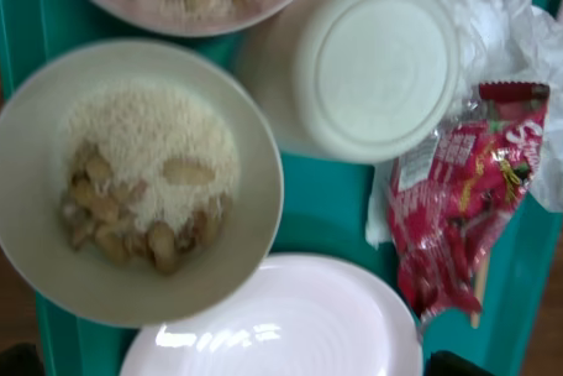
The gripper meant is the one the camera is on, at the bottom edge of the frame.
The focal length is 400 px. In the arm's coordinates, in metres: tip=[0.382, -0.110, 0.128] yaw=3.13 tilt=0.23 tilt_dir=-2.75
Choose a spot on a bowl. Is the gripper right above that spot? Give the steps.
Bowl: at (114, 296)
Spot straight below the gripper: (184, 211)
Offset right in the picture ≈ -0.036 m
Offset up in the picture ≈ -0.033 m
Picture right, in the arm's axes = (cos(yaw), sin(yaw)) = (cos(3.13), sin(3.13)) = (-1.000, 0.012)
Picture up, in the arm's axes = (-sin(yaw), cos(yaw)) = (-0.012, -1.000)
Move = offset right × picture right + offset up × picture up = -0.036 × (-1.000, 0.012) + (-0.033) × (-0.012, -1.000) = (0.036, 0.033) m
Target = tip + move = (0.382, -0.110) + (0.036, 0.033) = (0.418, -0.077) m
Distance to move = √(0.036² + 0.033²) = 0.049 m
Lined up (within 0.02 m)? 0.049 ≥ 0.02, so no
